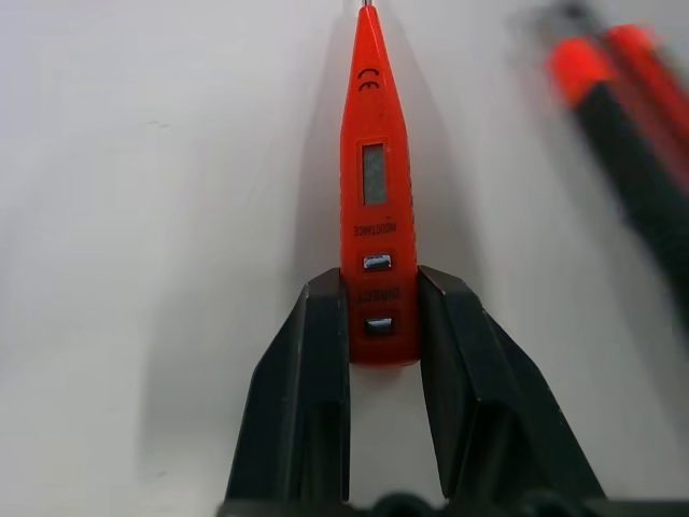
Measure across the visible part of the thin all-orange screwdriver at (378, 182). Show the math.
Real size ≈ 1.6 cm
Edge pixels: (340, 184), (410, 181)
Apparent size = sqrt((410 - 340)^2 + (184 - 181)^2) = 70 px
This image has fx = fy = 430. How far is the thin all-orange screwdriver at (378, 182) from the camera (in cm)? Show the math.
Depth = focal length * real size / apparent size = 430 * 1.6 / 70 = 9.8 cm
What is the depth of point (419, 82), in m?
0.12
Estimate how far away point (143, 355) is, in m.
0.10
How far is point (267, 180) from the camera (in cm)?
11.6
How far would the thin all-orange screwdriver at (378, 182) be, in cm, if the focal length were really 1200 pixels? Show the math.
Depth = focal length * real size / apparent size = 1200 * 1.6 / 70 = 27.4 cm
